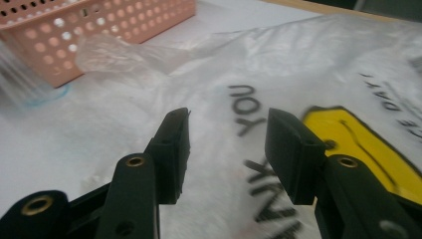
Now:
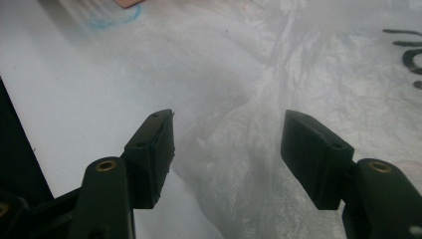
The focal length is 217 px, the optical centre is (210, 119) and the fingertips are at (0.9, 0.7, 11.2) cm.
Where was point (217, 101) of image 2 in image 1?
[118, 149]
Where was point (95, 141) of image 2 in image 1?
[24, 193]
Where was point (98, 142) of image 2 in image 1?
[26, 193]
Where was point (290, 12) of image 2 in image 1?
[175, 78]
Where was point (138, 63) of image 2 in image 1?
[63, 129]
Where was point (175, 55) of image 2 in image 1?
[92, 120]
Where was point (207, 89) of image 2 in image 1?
[112, 141]
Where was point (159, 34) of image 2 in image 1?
[81, 105]
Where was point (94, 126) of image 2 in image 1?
[23, 182]
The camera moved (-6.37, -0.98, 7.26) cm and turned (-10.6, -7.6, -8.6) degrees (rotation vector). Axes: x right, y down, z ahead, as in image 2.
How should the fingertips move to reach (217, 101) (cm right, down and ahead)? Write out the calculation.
Same point in image 1: (118, 149)
Lens distortion: small
Corrected for the turn = (118, 149) rotated by (10.6, 7.6, 8.6) degrees = (150, 97)
Disparity in x = 150 - 217 = -67 px
Pixels from centre = 150 - 210 = -60 px
Depth = (focal length * move right - pixels from centre * move ahead) / disparity = (217 * (-6.37) - (-60) * 7.26) / (-67) = (-1382.29 - (-435.6)) / (-67) = -946.69 / (-67) = 14.1 cm
Right of the camera = (x - centre x) * depth / focal length = (217 - 210) * 14.1 / 217 = 0.5 cm
Down from the camera = (y - centre y) * depth / focal length = (101 - 119) * 14.1 / 217 = -1.2 cm
Offset = (right, down, depth) - fingertips = (0.5, -1.2, 14.1) - (0.9, 0.7, 11.2) = (-0.4, -1.9, 2.9) cm
Between the fingers? no
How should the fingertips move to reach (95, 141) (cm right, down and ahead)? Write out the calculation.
Same point in image 1: (24, 193)
Lens distortion: small
Corrected for the turn = (24, 193) rotated by (10.6, 7.6, 8.6) degrees = (69, 123)
Disparity in x = 69 - 95 = -26 px
Pixels from centre = 69 - 210 = -141 px
Depth = (focal length * move right - pixels from centre * move ahead) / disparity = (217 * (-6.37) - (-141) * 7.26) / (-26) = (-1382.29 - (-1023.66)) / (-26) = -358.63 / (-26) = 13.8 cm
Right of the camera = (x - centre x) * depth / focal length = (95 - 210) * 13.8 / 217 = -7.3 cm
Down from the camera = (y - centre y) * depth / focal length = (141 - 119) * 13.8 / 217 = 1.4 cm
Offset = (right, down, depth) - fingertips = (-7.3, 1.4, 13.8) - (0.9, 0.7, 11.2) = (-8.2, 0.7, 2.6) cm
Between the fingers? no
